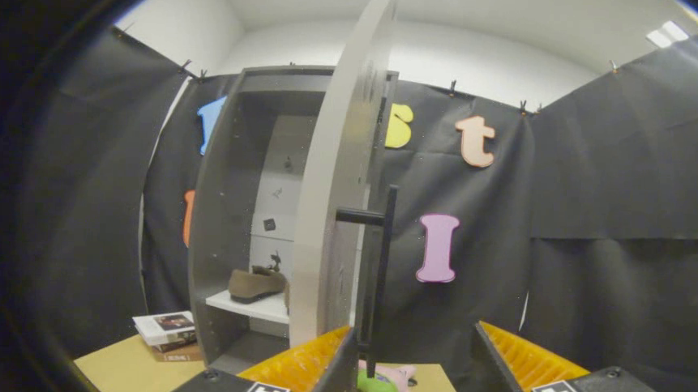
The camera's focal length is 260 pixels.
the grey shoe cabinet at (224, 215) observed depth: 62 centimetres.
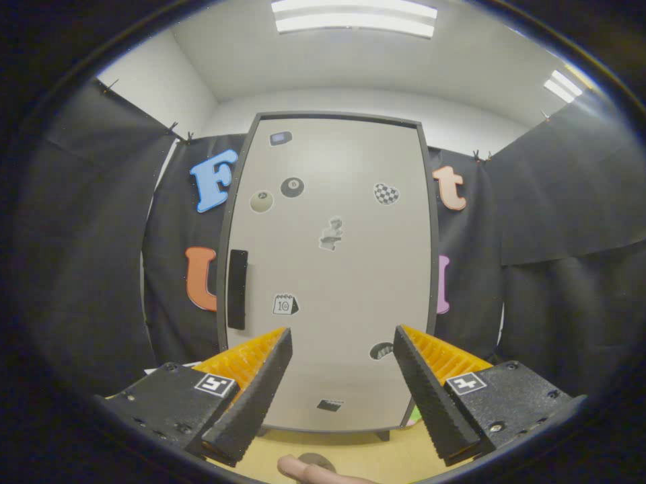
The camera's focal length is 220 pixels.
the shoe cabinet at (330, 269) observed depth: 40 centimetres.
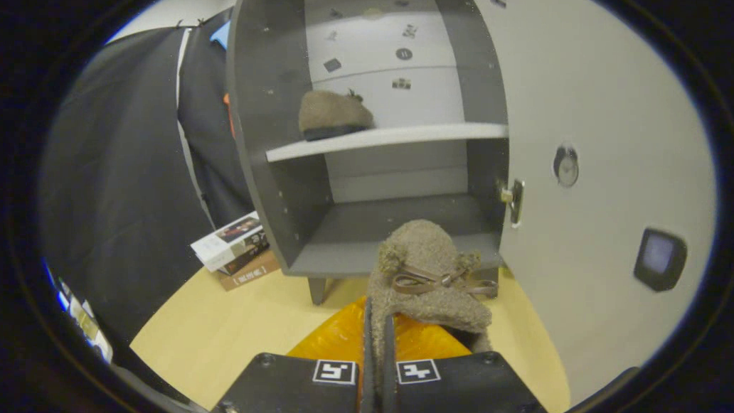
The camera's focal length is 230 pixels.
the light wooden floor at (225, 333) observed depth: 35 centimetres.
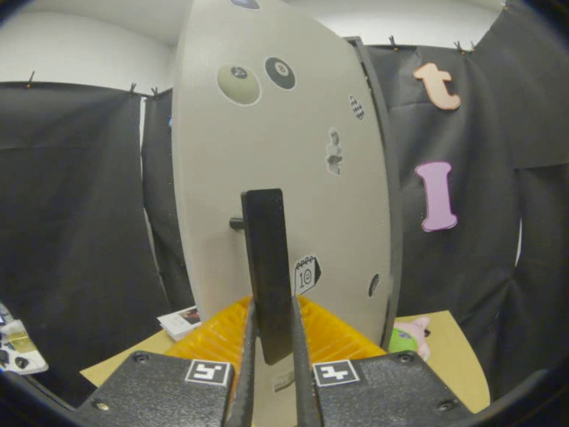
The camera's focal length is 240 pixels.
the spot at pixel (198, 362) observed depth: 6 centimetres.
